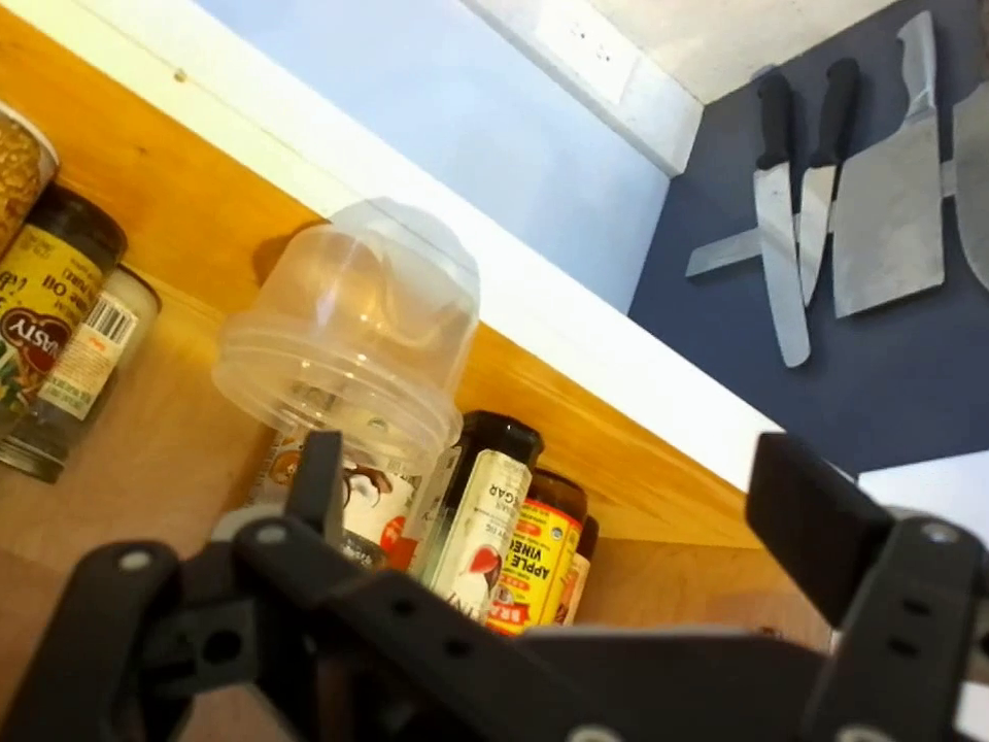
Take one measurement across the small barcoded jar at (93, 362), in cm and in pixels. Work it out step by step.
Actual size ≈ 14.0 cm
Opposite edges: (17, 469), (150, 285)
Size in the image = √((150 − 17)² + (469 − 285)²) = 227 px
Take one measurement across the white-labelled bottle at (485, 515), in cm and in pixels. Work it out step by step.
Actual size ≈ 4.6 cm
Opposite edges: (441, 500), (514, 526)
Size in the image = √((514 − 441)² + (526 − 500)²) = 77 px
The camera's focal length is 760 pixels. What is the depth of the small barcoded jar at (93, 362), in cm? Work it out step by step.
Distance = focal length × actual size ÷ size in the image = 760 × 14.0 ÷ 227 = 46.9 cm
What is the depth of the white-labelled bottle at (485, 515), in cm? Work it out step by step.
Distance = focal length × actual size ÷ size in the image = 760 × 4.6 ÷ 77 = 45.4 cm
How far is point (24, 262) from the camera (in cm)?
39.1
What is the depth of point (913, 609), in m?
0.092
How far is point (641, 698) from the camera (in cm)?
8.6
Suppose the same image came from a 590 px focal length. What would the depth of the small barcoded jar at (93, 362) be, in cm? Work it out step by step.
Distance = focal length × actual size ÷ size in the image = 590 × 14.0 ÷ 227 = 36.4 cm
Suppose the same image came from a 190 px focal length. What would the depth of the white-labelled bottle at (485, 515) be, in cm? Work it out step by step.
Distance = focal length × actual size ÷ size in the image = 190 × 4.6 ÷ 77 = 11.4 cm
